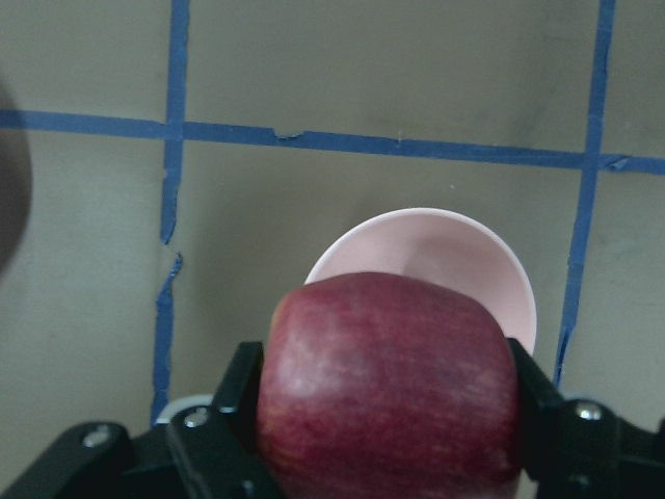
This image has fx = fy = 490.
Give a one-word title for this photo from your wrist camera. Grasping
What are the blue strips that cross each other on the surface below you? Strips of tape
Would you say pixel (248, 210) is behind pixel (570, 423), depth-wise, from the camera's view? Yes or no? Yes.
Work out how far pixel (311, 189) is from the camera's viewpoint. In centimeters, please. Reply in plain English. Around 27.8 cm.
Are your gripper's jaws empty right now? No, they're holding something.
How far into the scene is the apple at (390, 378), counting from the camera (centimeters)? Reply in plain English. Estimated at 11.1 cm.
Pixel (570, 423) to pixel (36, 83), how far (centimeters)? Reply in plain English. About 29.0 cm.
